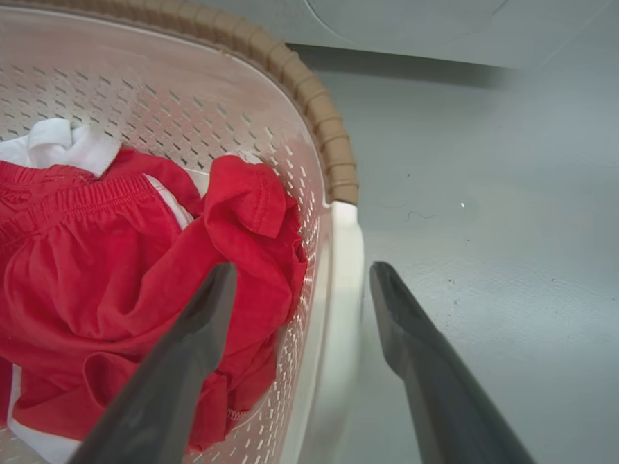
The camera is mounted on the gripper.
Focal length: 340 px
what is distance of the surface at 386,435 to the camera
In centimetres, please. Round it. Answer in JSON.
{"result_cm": 23}
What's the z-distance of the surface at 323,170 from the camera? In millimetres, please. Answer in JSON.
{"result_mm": 110}
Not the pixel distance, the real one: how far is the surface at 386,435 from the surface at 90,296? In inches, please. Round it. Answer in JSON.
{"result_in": 8}
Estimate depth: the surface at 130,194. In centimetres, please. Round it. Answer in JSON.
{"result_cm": 19}
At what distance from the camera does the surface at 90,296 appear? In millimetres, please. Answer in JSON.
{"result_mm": 181}
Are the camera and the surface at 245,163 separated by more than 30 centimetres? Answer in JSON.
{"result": false}
